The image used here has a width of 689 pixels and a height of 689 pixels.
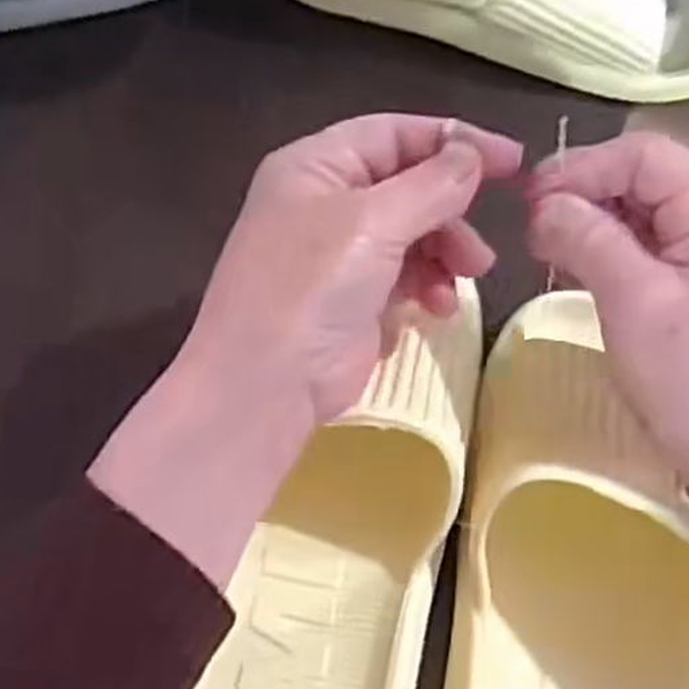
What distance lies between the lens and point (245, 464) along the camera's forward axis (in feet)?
0.95

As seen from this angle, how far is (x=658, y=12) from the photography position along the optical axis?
1.593 feet

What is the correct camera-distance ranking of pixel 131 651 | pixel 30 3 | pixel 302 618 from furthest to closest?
pixel 30 3 > pixel 302 618 > pixel 131 651

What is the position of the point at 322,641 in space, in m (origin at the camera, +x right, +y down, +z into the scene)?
(-0.008, 0.106, 0.349)

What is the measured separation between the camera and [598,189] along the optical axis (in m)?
0.32

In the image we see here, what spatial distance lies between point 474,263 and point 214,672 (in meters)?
0.17

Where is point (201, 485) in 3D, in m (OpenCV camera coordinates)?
(-0.042, 0.041, 0.285)

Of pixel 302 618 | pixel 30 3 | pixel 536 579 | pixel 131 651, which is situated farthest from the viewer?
pixel 30 3

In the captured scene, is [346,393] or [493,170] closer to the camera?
[346,393]

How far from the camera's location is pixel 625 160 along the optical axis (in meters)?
0.32

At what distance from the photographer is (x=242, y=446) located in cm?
28.9

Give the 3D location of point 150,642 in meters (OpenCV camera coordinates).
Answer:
(-0.056, 0.085, 0.280)

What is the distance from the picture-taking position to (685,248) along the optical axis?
0.30m

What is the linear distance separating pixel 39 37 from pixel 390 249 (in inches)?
11.99

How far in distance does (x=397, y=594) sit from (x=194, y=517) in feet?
0.32

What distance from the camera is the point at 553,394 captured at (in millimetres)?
353

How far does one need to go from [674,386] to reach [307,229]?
0.403 ft

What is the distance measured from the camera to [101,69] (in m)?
0.53

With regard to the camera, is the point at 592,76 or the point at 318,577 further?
the point at 592,76

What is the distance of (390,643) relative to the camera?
0.34 metres

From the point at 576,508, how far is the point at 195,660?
0.558 ft

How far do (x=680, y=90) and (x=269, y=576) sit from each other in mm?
335

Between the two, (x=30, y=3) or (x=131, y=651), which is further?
(x=30, y=3)
